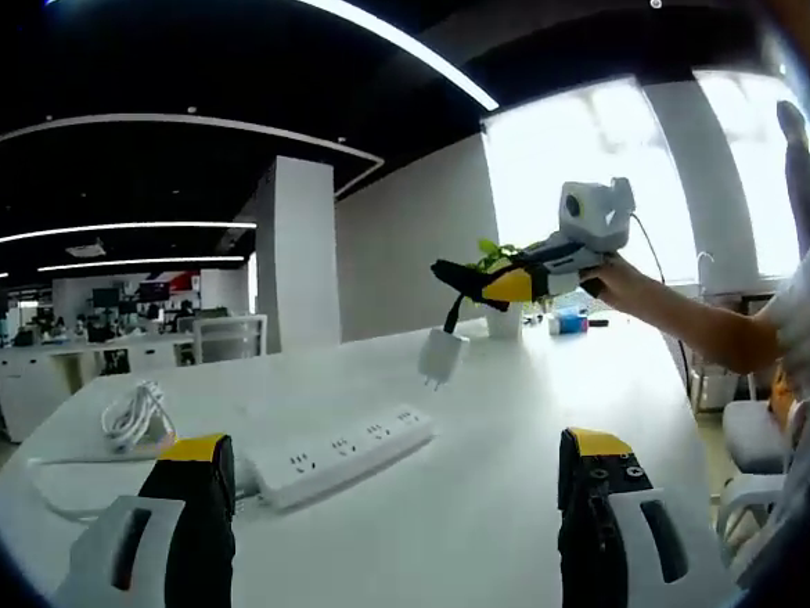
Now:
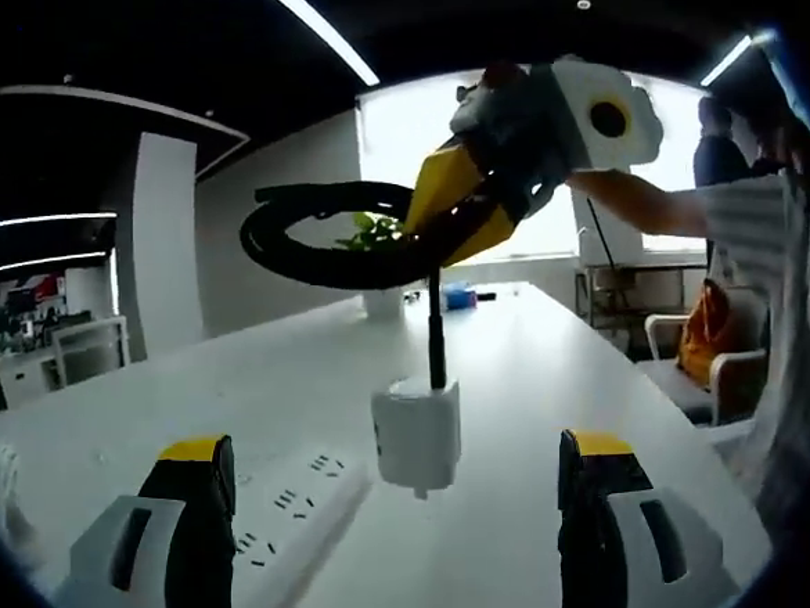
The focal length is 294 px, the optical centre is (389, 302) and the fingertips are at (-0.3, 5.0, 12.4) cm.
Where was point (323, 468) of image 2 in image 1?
[404, 419]
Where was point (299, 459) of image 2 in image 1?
[391, 412]
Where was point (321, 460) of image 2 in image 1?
[406, 414]
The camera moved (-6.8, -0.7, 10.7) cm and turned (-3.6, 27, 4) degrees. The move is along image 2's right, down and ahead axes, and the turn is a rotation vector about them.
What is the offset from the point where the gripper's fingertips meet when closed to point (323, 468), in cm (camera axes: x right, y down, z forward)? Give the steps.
Same point in image 1: (404, 419)
Lens distortion: too large to triangulate
Depth by eye ≈ 17.8 cm
Right of the camera ≈ -4.6 cm
Down from the camera ≈ 11.6 cm
From the fingertips = (right, down, depth) − fingertips = (-4.6, 11.6, 17.8) − (-0.3, 5.0, 12.4) = (-4.3, 6.6, 5.4) cm
Is that point where the fingertips would close? no
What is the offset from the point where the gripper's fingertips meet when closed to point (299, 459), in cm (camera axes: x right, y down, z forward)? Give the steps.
Same point in image 1: (391, 412)
Lens distortion: too large to triangulate
Depth by eye ≈ 18.7 cm
Right of the camera ≈ -6.6 cm
Down from the camera ≈ 11.5 cm
From the fingertips = (right, down, depth) − fingertips = (-6.6, 11.5, 18.7) − (-0.3, 5.0, 12.4) = (-6.3, 6.5, 6.3) cm
Is that point where the fingertips would close? no
